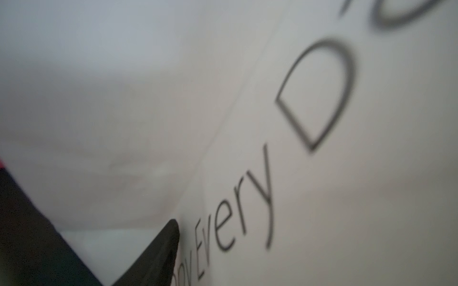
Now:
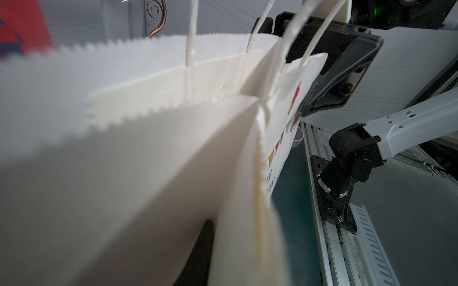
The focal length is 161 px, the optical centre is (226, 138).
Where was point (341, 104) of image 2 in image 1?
moved
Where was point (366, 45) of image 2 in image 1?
moved
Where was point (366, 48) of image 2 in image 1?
moved
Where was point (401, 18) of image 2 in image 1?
out of view
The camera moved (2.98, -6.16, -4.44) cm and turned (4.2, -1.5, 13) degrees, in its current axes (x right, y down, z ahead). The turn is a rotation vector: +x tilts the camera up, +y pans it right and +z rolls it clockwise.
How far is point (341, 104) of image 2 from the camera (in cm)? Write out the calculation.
In image 1: it moved, so can't triangulate
Depth by eye ≈ 18.6 cm
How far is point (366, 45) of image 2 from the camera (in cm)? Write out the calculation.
In image 1: it moved, so can't triangulate
Depth by eye ≈ 14.8 cm
